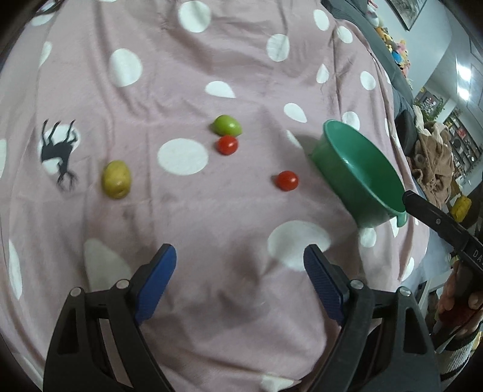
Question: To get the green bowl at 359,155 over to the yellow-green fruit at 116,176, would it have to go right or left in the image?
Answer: Left.

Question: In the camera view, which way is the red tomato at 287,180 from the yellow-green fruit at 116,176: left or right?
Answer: Right.

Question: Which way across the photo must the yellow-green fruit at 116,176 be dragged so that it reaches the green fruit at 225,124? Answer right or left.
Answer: Right.

